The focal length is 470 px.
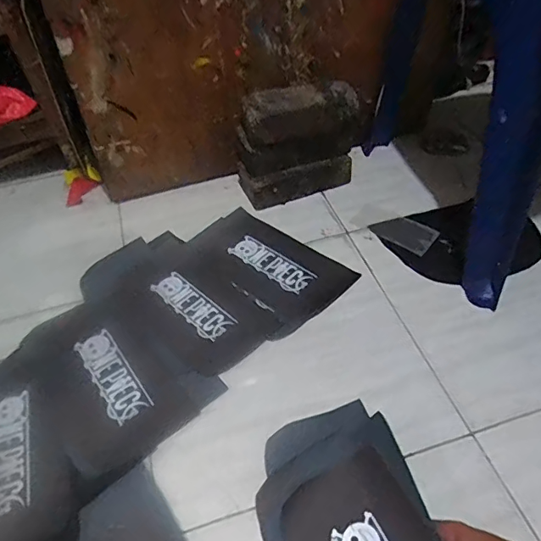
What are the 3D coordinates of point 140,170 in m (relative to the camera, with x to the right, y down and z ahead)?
(-0.248, -0.192, 0.901)

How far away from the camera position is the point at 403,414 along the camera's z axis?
607 mm

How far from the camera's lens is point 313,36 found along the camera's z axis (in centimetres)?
82.8

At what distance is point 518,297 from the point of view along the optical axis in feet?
2.39

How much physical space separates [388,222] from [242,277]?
29.1 centimetres

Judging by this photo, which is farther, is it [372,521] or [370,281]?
[370,281]

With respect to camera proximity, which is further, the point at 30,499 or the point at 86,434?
the point at 86,434

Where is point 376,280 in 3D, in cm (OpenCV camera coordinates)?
(17.1, 1.6, 76.7)

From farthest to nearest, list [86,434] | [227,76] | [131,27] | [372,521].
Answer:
[227,76] > [131,27] > [86,434] > [372,521]

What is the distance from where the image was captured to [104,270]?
804mm

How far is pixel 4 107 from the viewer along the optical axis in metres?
0.87

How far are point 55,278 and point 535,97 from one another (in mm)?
880

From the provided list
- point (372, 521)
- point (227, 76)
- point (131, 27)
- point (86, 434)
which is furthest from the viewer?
point (227, 76)

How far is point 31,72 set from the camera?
0.83 meters

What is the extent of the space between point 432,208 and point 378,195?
10.3 cm

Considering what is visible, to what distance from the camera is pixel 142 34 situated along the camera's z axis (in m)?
0.74

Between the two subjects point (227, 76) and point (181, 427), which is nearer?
point (181, 427)

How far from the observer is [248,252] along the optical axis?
32.49 inches

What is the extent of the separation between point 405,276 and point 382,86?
1.232ft

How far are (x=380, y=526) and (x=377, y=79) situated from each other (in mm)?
735

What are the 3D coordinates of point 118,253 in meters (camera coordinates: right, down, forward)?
(-0.267, -0.029, 0.828)

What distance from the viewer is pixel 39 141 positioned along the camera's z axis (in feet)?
3.01

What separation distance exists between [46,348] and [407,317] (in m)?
0.55
